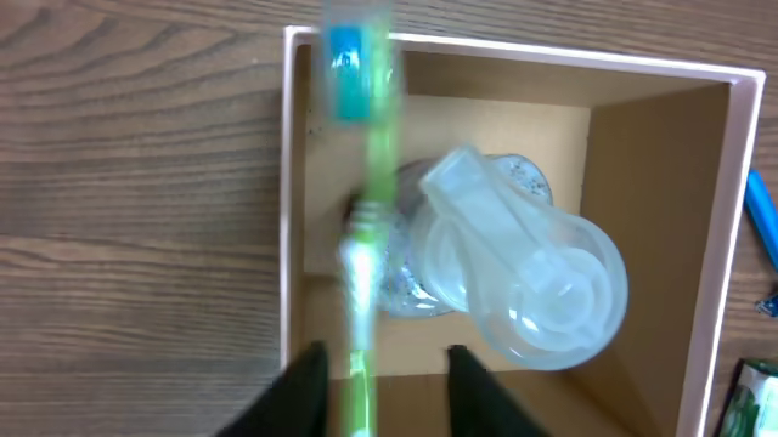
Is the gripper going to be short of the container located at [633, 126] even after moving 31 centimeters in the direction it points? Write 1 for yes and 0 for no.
0

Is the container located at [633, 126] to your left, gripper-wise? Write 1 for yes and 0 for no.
0

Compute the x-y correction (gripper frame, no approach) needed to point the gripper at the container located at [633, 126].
right by 13.4 centimeters; up by 2.3 centimeters

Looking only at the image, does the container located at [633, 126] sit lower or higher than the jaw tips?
higher

